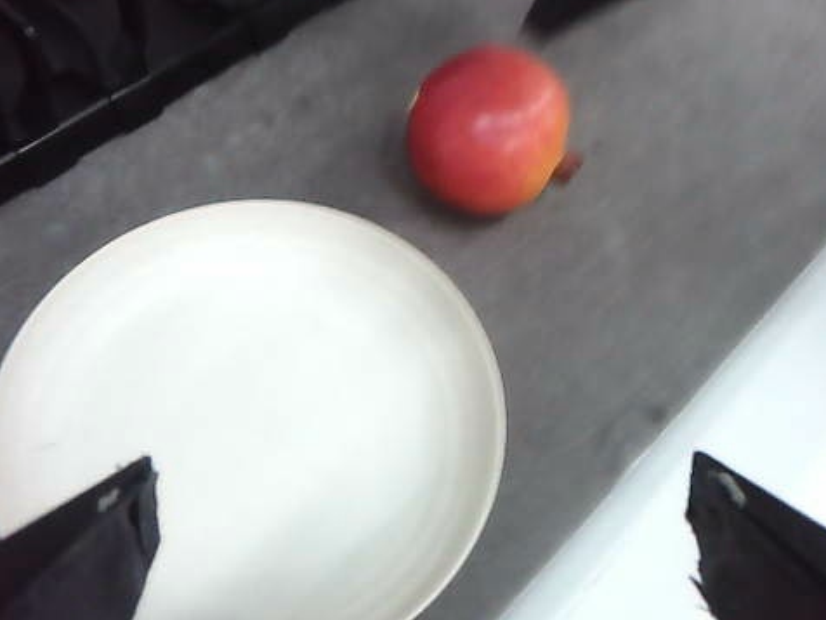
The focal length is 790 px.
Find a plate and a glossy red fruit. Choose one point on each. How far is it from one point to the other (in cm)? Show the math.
Plate: pixel (301, 372), depth ≈ 35.7 cm
Glossy red fruit: pixel (490, 112), depth ≈ 37.0 cm
Offset in the image plane ≈ 14.9 cm
Depth offset = 37.0 - 35.7 = 1.3 cm
Total distance = sqrt(offset in the image plane^2 + depth offset^2) = sqrt(14.9^2 + 1.3^2) = 15.0 cm
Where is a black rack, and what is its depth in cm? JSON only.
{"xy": [99, 30], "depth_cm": 42.2}
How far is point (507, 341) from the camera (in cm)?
38.6
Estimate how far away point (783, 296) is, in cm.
42.3
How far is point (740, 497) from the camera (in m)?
0.110
